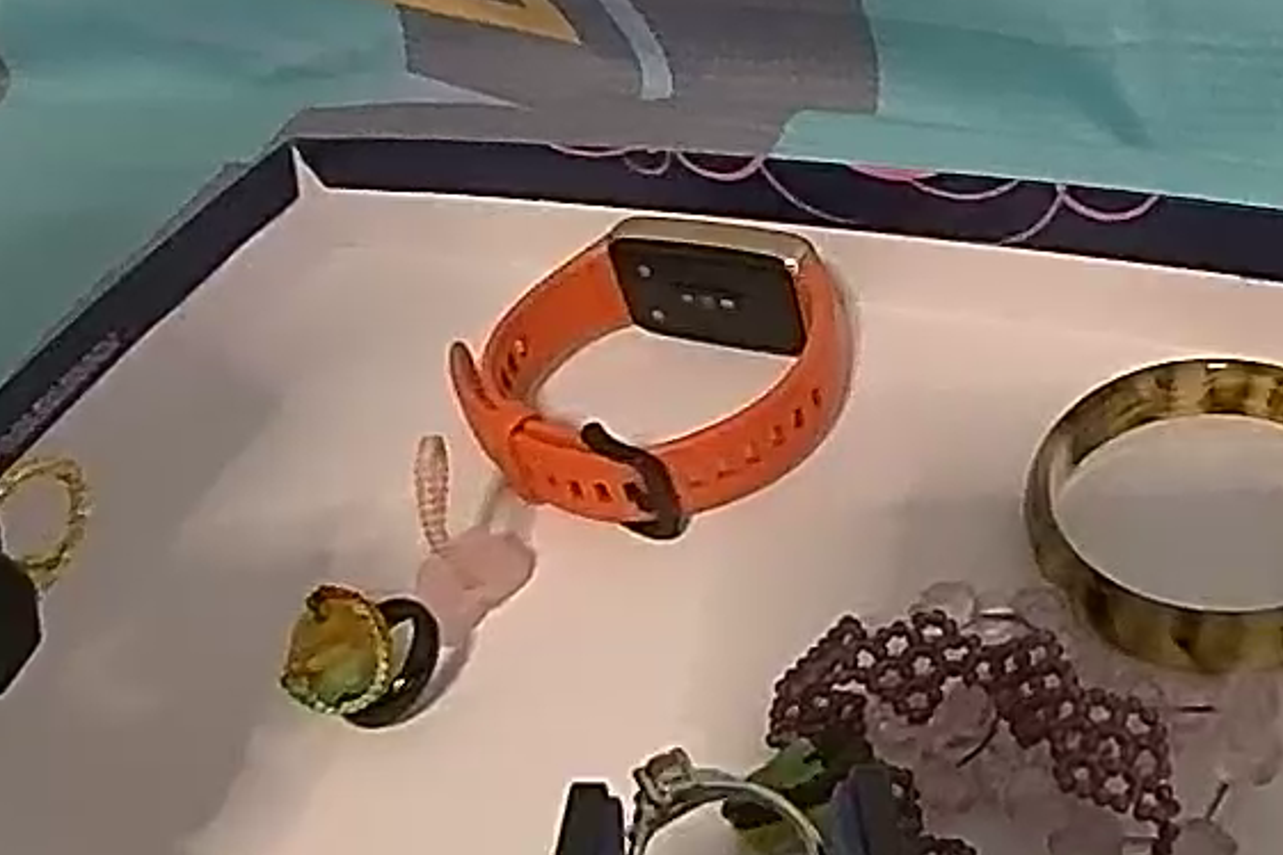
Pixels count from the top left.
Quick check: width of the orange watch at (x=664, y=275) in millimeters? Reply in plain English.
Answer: Side to side, the width of the orange watch at (x=664, y=275) is about 68 millimetres.
